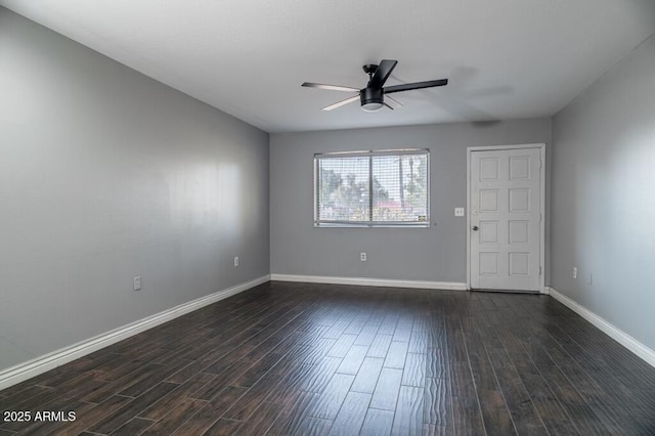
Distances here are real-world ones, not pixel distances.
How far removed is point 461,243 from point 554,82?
8.11 feet

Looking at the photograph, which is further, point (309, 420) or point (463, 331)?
point (463, 331)

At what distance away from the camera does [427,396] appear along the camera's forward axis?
2.35 metres

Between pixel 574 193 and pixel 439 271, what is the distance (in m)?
2.04

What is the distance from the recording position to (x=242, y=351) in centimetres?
310

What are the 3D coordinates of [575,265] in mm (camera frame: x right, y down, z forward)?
(2879, 552, 4402)

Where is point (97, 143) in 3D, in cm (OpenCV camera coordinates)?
(-193, -62, 319)

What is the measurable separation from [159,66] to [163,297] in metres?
2.27

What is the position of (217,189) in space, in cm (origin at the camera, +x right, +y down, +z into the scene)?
(-142, -36, 491)

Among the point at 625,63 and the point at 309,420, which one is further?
the point at 625,63

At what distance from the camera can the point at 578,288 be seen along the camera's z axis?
429 centimetres

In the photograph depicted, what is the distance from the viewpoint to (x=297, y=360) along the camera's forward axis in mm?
2926

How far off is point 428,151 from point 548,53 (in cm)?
255

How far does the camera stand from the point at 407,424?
2.04 m

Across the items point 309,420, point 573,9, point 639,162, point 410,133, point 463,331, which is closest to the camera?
point 309,420

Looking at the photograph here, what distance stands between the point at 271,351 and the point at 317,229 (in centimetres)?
321

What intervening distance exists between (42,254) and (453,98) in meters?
4.24

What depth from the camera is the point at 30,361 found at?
2.63m

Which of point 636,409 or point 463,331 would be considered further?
point 463,331

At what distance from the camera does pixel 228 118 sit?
16.8 ft

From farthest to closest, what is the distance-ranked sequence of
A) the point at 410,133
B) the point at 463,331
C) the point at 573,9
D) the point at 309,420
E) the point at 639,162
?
the point at 410,133 > the point at 463,331 > the point at 639,162 > the point at 573,9 > the point at 309,420

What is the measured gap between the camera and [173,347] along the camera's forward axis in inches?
126

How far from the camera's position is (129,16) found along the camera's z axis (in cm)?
261
